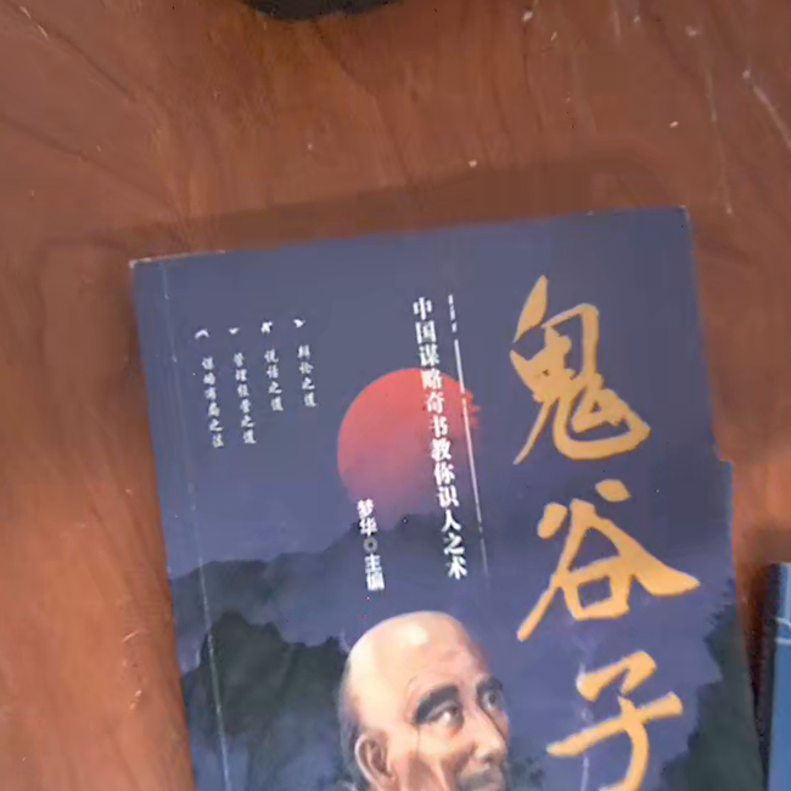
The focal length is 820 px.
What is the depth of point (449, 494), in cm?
21.2
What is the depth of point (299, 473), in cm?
20.8
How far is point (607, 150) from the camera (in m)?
0.248
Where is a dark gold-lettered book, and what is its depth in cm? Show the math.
Position in the image: (442, 470)
Edge pixels: (189, 731), (745, 666)
Apparent size = √((745 − 189)² + (731 − 666)²) = 560 px
Real size ≈ 15.2 cm
Distance = focal length × real size ÷ apparent size = 820 × 15.2 ÷ 560 = 22.3 cm
